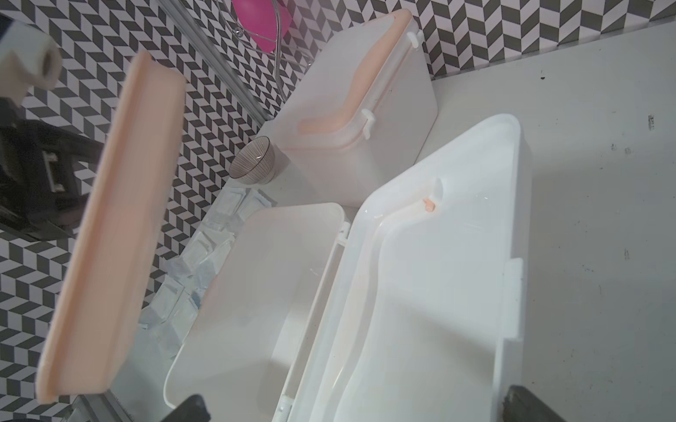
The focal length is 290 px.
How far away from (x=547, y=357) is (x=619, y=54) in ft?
1.254

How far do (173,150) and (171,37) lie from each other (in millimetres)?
669

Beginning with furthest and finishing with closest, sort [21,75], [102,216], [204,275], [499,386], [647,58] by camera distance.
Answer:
[204,275] → [647,58] → [21,75] → [102,216] → [499,386]

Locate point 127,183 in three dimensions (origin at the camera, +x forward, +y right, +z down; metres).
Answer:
(0.173, -0.126, -0.014)

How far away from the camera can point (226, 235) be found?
59.0cm

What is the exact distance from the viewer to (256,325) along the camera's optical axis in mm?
360

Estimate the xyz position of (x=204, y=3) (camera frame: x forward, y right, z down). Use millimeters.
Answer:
(677, -293, -421)

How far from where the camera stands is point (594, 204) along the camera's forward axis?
0.301 m

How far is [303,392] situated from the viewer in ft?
0.634

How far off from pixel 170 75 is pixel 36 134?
0.105 metres

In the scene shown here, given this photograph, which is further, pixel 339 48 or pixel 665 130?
pixel 339 48

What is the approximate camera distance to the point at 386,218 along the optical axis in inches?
9.38

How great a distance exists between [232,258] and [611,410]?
1.239ft

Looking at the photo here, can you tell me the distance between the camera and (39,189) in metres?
0.198

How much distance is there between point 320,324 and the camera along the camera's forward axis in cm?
21.7

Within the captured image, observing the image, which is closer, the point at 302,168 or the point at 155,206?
the point at 155,206

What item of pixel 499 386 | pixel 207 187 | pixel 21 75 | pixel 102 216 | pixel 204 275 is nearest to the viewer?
pixel 499 386

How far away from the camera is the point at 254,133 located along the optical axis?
2.887 feet

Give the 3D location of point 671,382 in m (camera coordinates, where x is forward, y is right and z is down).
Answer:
(0.202, 0.241, 0.117)

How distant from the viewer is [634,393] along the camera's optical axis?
0.207 m

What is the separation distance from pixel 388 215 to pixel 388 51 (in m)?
0.229

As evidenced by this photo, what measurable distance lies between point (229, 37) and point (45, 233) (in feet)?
2.114

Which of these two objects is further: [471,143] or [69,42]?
[69,42]
